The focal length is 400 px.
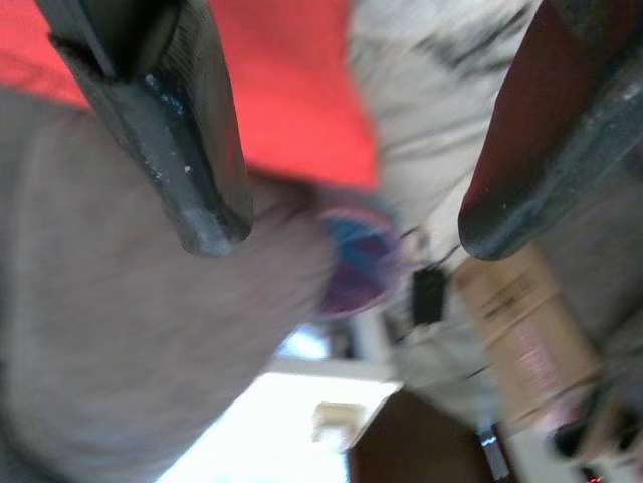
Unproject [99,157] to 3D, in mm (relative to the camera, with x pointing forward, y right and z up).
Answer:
(284, -162, 63)

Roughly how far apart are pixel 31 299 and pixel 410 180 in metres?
0.741

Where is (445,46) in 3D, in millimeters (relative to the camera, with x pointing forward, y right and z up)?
(727, 224, 366)

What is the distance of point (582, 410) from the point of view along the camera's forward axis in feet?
2.361

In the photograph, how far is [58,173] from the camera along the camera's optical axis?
30.3 centimetres

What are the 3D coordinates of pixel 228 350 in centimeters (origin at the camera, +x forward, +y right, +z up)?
(34.5, -8.3, -9.2)

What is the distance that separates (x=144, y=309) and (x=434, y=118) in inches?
27.47

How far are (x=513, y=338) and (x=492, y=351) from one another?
0.063m

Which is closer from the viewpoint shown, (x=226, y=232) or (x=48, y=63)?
(x=226, y=232)

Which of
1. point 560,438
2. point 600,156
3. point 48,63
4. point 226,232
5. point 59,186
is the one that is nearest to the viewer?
point 600,156

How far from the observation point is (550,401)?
0.791m

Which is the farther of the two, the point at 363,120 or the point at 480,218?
the point at 363,120

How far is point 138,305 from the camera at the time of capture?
31.5 centimetres

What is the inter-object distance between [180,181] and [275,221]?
0.245 m

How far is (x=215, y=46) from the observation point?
0.071 metres

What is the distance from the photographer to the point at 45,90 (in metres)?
0.263

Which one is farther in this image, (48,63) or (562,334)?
(562,334)

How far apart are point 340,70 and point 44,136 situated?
24.4cm

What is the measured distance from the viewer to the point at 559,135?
62 millimetres

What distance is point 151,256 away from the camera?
0.293 m

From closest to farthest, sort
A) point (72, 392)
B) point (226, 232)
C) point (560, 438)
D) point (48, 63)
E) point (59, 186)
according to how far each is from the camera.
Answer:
1. point (226, 232)
2. point (48, 63)
3. point (59, 186)
4. point (72, 392)
5. point (560, 438)

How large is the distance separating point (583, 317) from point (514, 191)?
721mm

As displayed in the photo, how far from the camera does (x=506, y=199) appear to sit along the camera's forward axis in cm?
7.9
